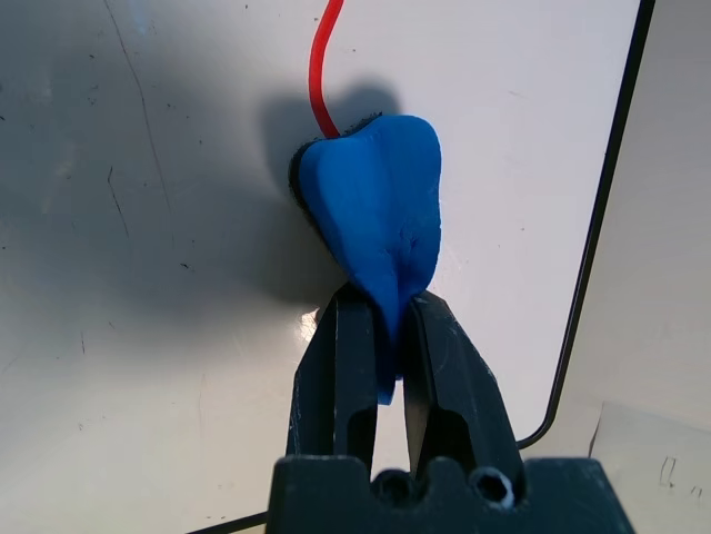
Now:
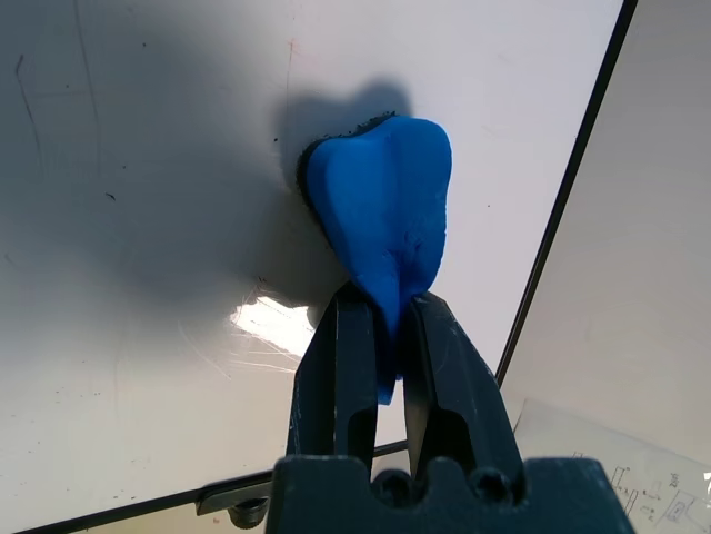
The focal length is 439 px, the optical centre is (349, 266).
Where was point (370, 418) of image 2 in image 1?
on the gripper
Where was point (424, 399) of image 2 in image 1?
on the gripper
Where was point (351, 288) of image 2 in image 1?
on the gripper
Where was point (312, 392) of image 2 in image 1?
on the gripper
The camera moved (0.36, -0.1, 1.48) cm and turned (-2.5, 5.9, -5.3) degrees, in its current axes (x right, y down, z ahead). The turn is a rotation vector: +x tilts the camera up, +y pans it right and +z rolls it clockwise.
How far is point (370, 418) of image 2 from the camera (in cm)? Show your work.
Same point in image 1: it moves with the camera, so can't triangulate
Estimated depth ≈ 8.0 cm
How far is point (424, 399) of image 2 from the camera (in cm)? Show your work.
Same point in image 1: it moves with the camera, so can't triangulate
Estimated depth ≈ 8.6 cm
